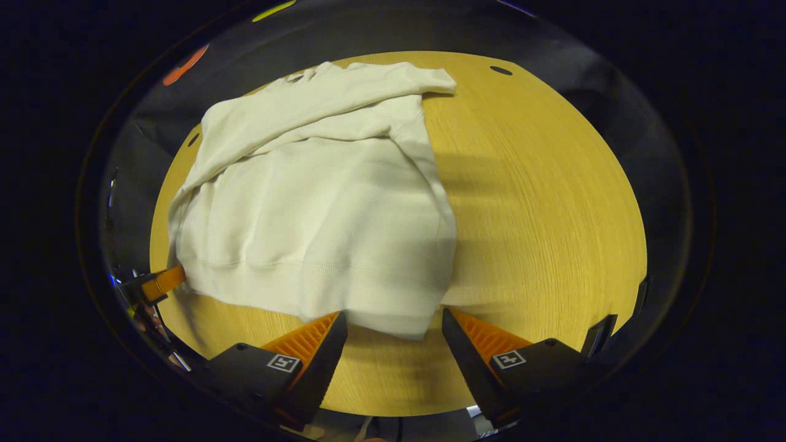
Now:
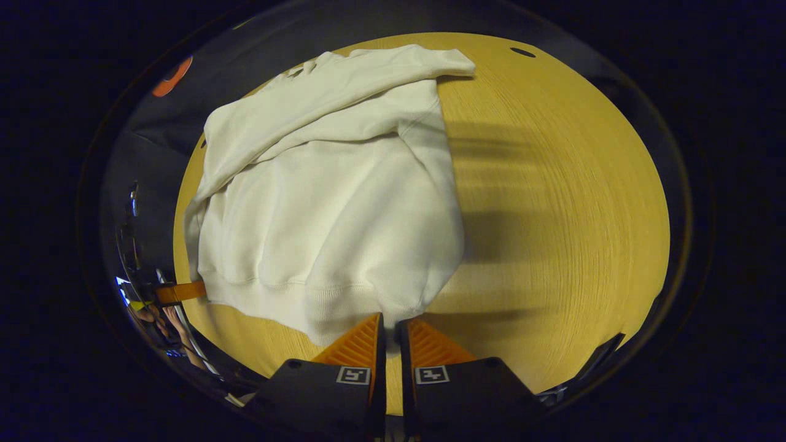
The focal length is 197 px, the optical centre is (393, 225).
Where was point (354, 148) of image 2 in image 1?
[350, 146]
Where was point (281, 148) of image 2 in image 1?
[279, 143]
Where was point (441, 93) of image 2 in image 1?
[424, 106]
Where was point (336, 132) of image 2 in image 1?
[334, 132]
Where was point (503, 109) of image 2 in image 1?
[477, 122]
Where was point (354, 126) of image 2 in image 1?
[351, 127]
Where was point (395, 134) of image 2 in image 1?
[387, 136]
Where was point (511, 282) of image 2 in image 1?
[489, 259]
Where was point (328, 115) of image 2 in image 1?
[326, 117]
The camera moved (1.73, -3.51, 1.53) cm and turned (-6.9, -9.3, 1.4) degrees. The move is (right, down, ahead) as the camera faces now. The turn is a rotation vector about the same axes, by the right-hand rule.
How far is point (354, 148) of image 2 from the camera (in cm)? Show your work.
Match in image 1: (350, 146)
Lens distortion: too large to triangulate
Estimated depth: about 15.9 cm
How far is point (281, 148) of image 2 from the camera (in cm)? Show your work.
Match in image 1: (279, 143)
Lens distortion: too large to triangulate
Estimated depth: about 18.3 cm
